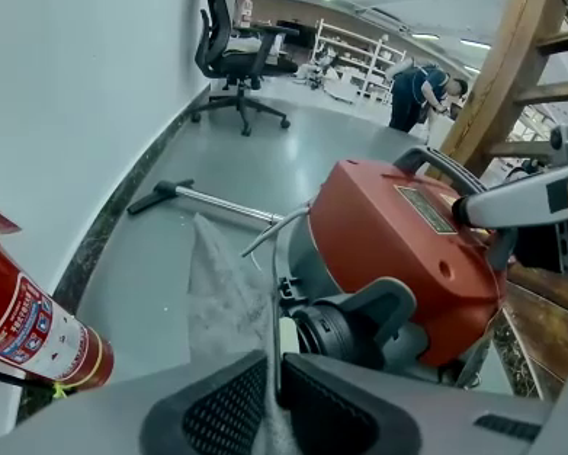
### Give the depth of the point at [106, 169] relative to the camera. Measure in centimeters. Roughly is fine.
53

### Give the depth of the point at [382, 60] relative to the camera. Measure in centimeters. Roughly is fine.
435

### Give the depth of the point at [413, 262] relative to the camera. Measure in centimeters. Roughly is fine.
12

### Give the depth of the point at [189, 215] relative to the camera. Measure in centimeters. Roughly is fine.
69

